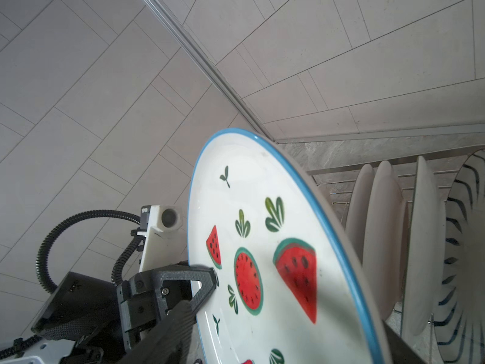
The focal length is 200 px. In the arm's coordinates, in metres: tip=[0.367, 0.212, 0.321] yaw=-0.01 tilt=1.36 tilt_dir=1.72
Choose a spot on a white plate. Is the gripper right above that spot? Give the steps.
White plate: at (385, 230)
Where the gripper would land: (285, 325)
Error right in the image ~ 0.062 m
Error up in the image ~ 0.088 m
Image right, in the arm's axes = (cos(yaw), sin(yaw)) = (cos(-0.01), sin(-0.01)) = (1.000, -0.010)
Image up, in the arm's axes = (-sin(yaw), cos(yaw)) = (0.010, 1.000)
Move = error right * image right + error up * image up = 0.062 * (1.000, -0.010) + 0.088 * (0.010, 1.000) = (0.063, 0.087) m
Target = tip + move = (0.367, 0.212) + (0.063, 0.087) = (0.430, 0.299) m
Length of the move = sqrt(0.063**2 + 0.087**2) = 0.107 m
Lined up (within 0.02 m)? 0.107 >= 0.02, so no
